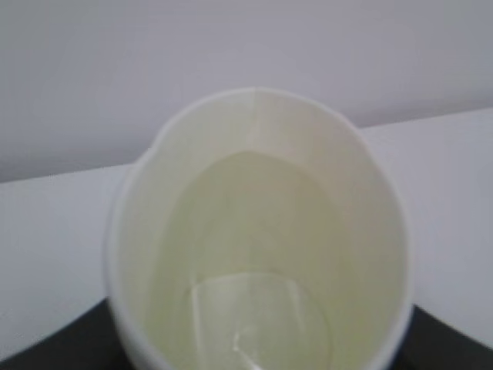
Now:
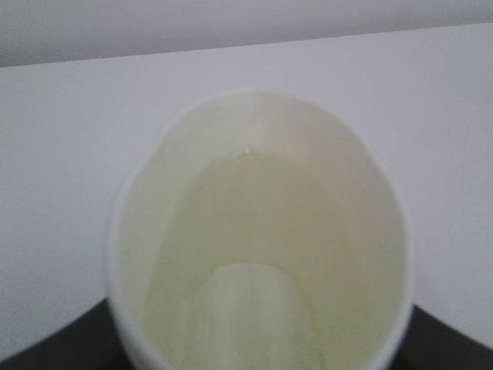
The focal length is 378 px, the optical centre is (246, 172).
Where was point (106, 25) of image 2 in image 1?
[106, 132]
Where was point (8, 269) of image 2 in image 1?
out of view
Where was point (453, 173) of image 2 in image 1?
out of view
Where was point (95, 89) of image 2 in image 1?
[94, 213]
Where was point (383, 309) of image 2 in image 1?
on the gripper
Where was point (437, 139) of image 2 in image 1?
[478, 281]
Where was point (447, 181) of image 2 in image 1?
out of view
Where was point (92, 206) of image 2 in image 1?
out of view
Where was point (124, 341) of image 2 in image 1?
on the gripper
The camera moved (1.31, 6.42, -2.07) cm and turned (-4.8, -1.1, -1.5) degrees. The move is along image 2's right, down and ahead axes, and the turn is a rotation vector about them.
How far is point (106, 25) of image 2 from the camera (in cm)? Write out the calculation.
Same point in image 1: (106, 132)
Lens distortion: small
Corrected for the turn = (106, 132) rotated by (4.8, 1.1, 1.5) degrees = (114, 96)
Disparity in y = 96 - 25 = 71 px
Pixels from centre = 96 - 172 = -76 px
Depth = (focal length · move down - pixels from centre · move ahead) / disparity = (378 · 6.42 - (-76) · (-2.07)) / 71 = (2426.76 - 157.32) / 71 = 2269.44 / 71 = 32.0 cm
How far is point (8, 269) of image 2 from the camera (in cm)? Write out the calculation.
Same point in image 1: out of view, so can't triangulate
Depth by eye ≈ 16.1 cm
